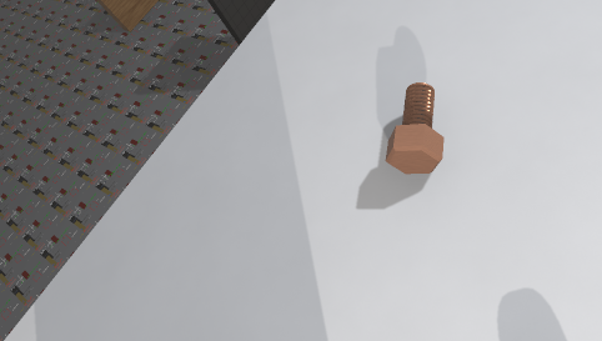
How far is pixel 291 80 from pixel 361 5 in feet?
0.303

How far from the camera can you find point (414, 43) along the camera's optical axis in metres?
0.358

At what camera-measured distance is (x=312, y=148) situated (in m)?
0.345

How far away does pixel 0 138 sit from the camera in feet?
7.719

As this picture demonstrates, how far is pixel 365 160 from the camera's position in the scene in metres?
0.320

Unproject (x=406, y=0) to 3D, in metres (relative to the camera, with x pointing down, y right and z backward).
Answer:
(-0.142, 0.089, -0.387)

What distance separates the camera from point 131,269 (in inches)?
13.98

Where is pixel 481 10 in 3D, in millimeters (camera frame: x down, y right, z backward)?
(-122, 138, -348)

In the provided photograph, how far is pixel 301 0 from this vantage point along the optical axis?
44.4 centimetres

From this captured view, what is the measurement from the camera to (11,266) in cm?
183.0

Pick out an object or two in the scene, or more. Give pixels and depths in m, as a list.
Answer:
- bolt (416, 136): 0.275 m

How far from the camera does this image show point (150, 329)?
32.0 cm
